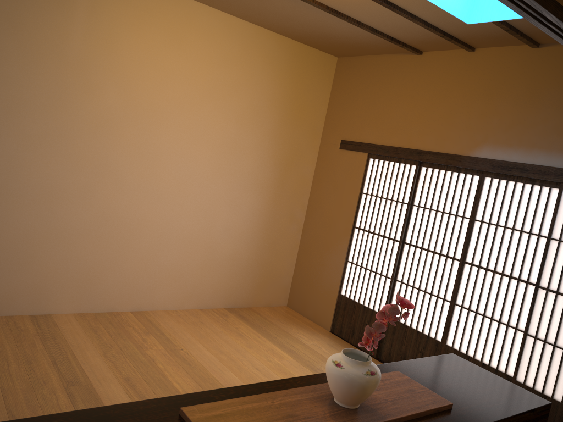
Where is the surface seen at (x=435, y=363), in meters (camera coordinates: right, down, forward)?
(0.71, 0.77, 2.26)

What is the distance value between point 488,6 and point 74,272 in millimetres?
3881

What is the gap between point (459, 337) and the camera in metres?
6.18

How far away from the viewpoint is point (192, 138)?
4.85 metres

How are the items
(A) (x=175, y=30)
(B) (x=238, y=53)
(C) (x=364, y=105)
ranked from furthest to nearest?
(C) (x=364, y=105)
(B) (x=238, y=53)
(A) (x=175, y=30)

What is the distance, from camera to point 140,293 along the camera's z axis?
4818 millimetres

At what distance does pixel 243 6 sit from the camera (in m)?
4.48

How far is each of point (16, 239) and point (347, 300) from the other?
3.23m

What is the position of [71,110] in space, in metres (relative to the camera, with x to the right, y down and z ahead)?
(-1.79, -0.74, 4.14)

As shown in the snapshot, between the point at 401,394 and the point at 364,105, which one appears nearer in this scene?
the point at 401,394

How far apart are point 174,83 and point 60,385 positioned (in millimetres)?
2753

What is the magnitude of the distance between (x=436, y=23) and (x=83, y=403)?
3.76m

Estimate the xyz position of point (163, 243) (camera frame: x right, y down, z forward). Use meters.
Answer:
(-1.18, 0.46, 4.87)

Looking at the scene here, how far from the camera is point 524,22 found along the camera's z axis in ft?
11.5

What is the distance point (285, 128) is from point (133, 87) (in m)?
1.77

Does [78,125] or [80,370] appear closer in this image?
[80,370]

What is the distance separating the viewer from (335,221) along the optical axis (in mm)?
5494

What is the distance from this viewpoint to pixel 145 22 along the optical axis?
4374 mm

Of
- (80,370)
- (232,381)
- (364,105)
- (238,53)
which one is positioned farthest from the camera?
(364,105)

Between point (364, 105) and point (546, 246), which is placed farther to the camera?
point (364, 105)

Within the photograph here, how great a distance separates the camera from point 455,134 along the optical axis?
4.41m

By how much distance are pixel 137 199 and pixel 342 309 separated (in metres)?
2.44

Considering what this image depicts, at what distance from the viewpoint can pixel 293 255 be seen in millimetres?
5916
